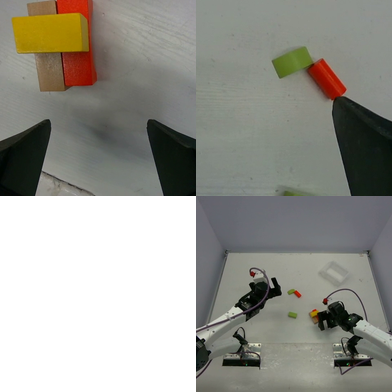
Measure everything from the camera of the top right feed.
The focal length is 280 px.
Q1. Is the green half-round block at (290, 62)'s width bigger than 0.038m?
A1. Nope.

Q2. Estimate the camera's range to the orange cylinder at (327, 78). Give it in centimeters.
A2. ~34.8cm.

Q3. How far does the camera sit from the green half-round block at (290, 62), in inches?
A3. ~13.5in.

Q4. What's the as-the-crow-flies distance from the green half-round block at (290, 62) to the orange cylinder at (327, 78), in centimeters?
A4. ~5.0cm.

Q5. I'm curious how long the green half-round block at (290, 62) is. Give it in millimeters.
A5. ~48mm.

